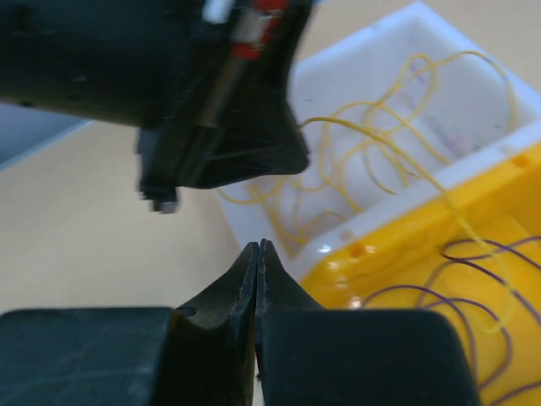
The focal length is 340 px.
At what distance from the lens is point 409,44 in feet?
0.699

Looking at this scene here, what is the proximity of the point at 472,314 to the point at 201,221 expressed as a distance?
0.197m

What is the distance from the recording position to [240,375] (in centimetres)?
6.1

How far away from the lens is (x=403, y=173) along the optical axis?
24.4 centimetres

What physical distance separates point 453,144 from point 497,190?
3.84 inches

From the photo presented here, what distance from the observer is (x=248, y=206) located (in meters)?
0.223

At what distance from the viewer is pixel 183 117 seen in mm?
104

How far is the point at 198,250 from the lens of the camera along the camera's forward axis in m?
0.259

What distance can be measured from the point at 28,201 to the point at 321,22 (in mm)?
343

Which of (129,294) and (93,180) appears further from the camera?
(93,180)

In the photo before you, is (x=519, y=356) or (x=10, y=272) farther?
(x=10, y=272)

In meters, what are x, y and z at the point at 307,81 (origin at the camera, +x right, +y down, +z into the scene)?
(0.023, -0.081, 0.217)

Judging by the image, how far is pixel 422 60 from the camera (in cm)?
21.5

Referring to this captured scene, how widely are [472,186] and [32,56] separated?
173 millimetres

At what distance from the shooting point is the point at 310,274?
159mm

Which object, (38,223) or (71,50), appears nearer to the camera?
(71,50)

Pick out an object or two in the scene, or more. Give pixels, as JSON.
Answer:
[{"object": "white bin", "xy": [279, 229]}]

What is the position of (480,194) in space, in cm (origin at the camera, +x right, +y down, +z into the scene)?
(9.6, -0.5, 15.2)
